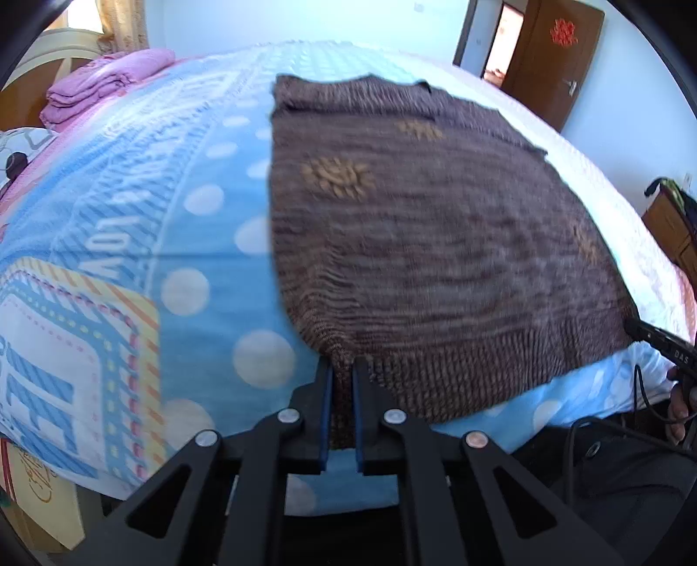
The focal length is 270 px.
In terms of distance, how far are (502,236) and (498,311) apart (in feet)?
0.22

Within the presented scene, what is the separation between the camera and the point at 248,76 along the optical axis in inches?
13.91

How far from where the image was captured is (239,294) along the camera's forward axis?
13.5 centimetres

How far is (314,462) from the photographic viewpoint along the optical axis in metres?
0.06

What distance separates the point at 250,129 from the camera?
0.22 m

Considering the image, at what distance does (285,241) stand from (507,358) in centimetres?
15.1

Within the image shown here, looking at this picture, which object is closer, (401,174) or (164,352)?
(164,352)

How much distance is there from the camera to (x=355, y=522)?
0.10 m

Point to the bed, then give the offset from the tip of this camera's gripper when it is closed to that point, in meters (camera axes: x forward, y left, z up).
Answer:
(130, 227), offset (0.014, 0.152, 0.086)

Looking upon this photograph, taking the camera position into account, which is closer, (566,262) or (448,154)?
(566,262)

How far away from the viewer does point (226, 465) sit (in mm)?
61

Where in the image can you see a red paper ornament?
(563, 31)

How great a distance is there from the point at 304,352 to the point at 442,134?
0.29 metres

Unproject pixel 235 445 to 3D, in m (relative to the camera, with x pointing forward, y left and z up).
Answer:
(0.066, 0.031, -0.044)

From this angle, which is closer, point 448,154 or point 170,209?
point 170,209

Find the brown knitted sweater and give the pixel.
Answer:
[414, 227]

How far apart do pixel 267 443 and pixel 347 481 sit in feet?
0.22

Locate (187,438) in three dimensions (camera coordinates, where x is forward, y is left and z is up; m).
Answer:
(0.102, 0.075, -0.070)

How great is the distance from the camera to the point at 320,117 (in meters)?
0.24

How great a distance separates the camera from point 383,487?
0.346 feet
